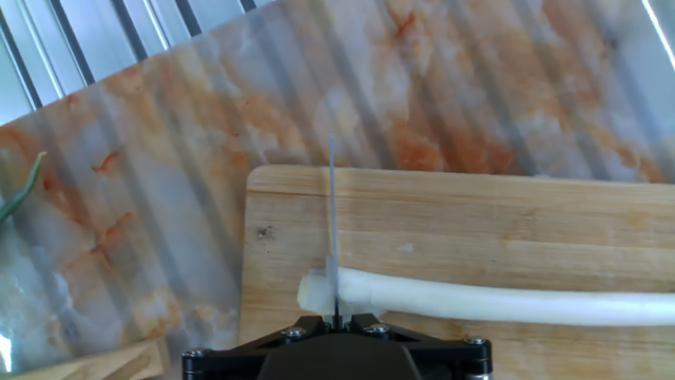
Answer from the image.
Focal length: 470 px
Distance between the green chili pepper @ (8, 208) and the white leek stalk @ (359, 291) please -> Approx. 23.1 cm.
